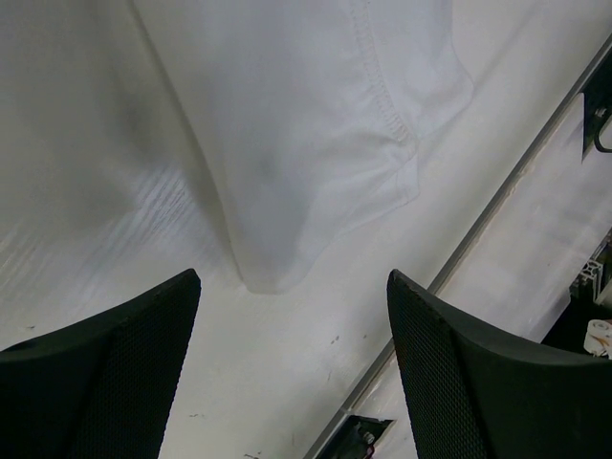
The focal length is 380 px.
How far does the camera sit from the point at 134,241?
172 millimetres

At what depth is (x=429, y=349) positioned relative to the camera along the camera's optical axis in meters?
0.096

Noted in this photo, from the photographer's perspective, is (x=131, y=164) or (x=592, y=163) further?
(x=592, y=163)

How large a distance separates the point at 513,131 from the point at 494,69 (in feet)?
0.275

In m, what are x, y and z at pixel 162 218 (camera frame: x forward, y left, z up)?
(0.175, 0.067, 0.007)

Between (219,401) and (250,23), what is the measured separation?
0.749 feet

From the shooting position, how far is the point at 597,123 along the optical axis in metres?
0.441

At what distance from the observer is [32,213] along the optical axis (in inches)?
5.65

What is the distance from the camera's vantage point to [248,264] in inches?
8.61

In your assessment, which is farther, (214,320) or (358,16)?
(214,320)

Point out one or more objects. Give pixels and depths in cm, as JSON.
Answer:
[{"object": "metal rail", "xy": [489, 211], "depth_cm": 38.1}, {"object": "clothing", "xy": [287, 134], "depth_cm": 19.3}]

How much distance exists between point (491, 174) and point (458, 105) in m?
0.109

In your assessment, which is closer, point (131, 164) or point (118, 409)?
point (118, 409)

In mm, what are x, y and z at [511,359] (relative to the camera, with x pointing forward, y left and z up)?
(62, -34, -21)

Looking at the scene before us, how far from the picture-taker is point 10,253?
0.474 feet

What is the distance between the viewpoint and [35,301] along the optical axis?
15.7cm

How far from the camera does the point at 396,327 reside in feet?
0.433

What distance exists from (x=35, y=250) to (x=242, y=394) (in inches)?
6.77
